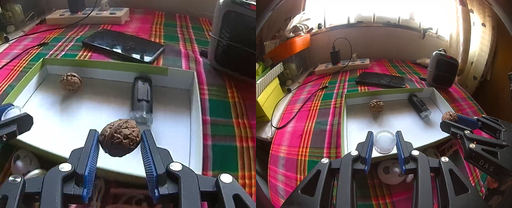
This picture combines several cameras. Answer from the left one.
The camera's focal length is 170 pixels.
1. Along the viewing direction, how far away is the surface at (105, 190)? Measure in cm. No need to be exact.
Depth: 15 centimeters.
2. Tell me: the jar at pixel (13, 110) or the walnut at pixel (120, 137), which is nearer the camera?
It's the walnut.
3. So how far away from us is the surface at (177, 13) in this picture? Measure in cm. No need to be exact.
Its depth is about 47 centimeters.
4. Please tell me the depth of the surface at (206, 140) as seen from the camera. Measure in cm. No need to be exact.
Its depth is about 18 centimeters.
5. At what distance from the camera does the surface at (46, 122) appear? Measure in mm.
The surface at (46, 122) sits about 206 millimeters away.
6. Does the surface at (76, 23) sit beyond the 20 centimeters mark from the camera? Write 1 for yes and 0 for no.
1
